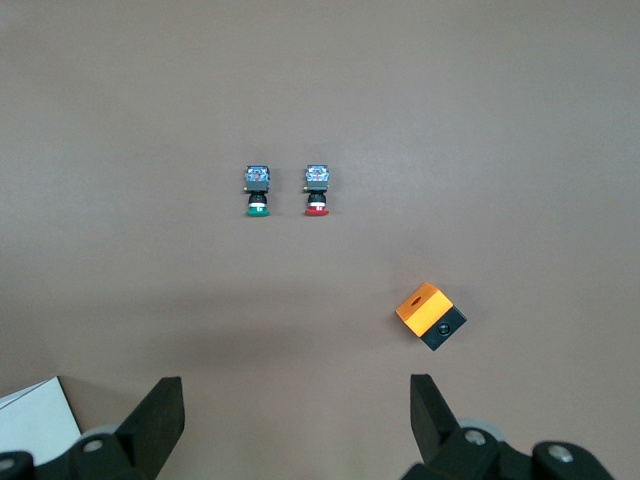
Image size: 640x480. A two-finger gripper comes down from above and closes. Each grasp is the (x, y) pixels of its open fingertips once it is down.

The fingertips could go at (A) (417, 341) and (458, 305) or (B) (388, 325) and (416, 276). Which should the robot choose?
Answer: A

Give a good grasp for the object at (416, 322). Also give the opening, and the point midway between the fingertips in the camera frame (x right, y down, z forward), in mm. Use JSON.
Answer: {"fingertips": [[410, 335], [451, 296]], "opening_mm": 90, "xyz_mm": [171, 118, 611]}

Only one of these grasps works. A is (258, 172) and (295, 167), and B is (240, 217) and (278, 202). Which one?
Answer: B

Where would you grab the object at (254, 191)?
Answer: [[241, 191], [275, 193]]

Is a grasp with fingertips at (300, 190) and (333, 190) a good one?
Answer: Yes

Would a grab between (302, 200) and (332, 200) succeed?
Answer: Yes

